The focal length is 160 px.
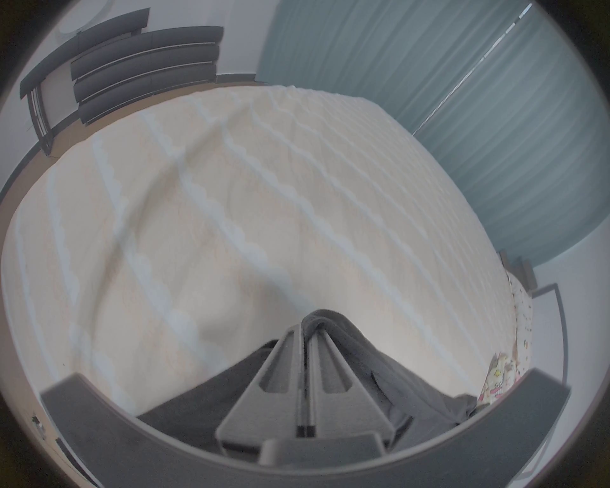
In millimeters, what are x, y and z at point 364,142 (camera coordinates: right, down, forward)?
(140, -235, 334)

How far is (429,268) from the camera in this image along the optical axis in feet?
0.74

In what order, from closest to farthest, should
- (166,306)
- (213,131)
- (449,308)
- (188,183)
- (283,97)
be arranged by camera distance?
(166,306)
(188,183)
(213,131)
(449,308)
(283,97)

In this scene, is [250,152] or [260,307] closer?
[260,307]

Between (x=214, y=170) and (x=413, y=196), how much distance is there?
1.210 ft

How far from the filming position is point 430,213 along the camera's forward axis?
31.5 centimetres

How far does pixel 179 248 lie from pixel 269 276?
75mm

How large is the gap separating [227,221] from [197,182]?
0.177 ft

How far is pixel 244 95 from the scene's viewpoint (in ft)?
0.76

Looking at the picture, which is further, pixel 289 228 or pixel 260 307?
pixel 289 228

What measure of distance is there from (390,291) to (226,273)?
0.17m

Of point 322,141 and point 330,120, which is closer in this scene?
point 322,141

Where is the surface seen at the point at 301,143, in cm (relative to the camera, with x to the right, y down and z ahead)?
(-0.5, -15.4, 22.9)

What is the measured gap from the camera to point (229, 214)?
5.45 inches

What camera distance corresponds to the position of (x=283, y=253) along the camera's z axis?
0.14 meters

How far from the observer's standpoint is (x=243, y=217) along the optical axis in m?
0.14

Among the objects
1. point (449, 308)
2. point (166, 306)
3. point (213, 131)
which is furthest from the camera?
point (449, 308)

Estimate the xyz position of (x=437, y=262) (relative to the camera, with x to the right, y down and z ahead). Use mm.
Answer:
(238, 34, 244)

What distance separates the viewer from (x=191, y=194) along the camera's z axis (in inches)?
5.11

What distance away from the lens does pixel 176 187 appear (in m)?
0.12

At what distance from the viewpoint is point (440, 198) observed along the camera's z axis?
41.1 cm

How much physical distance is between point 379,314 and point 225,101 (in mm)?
375

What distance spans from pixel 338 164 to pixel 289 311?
0.22 meters
